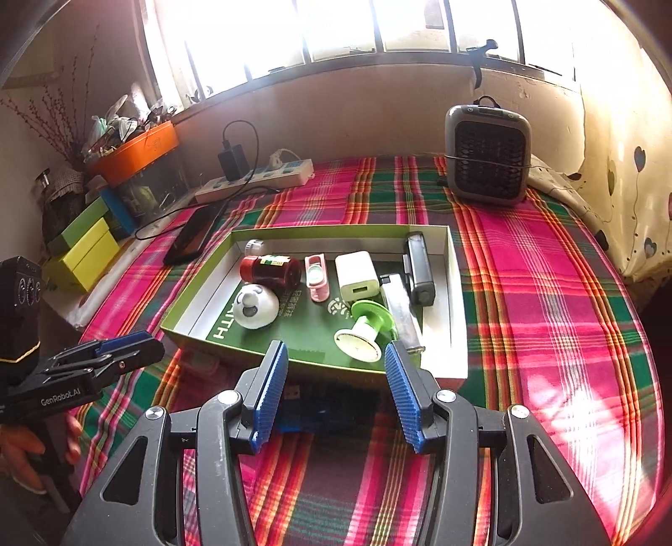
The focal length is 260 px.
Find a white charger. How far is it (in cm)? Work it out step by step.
Position in the image: (357, 275)
Edge pixels: (338, 280), (375, 272)
Span in the image = √((375 − 338)² + (280 − 272)²) = 38 px
Actual span ≈ 3.2 cm
Distance = focal length × actual span / span in the image = 260 × 3.2 / 38 = 21.9 cm
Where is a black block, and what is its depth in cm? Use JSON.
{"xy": [418, 269], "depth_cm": 19.8}
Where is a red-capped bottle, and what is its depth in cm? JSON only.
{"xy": [271, 271], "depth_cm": 22.9}
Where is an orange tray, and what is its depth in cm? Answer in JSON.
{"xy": [139, 151], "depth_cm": 39.4}
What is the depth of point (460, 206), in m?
0.30
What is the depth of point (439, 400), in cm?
7.5
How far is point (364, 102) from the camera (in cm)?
40.2
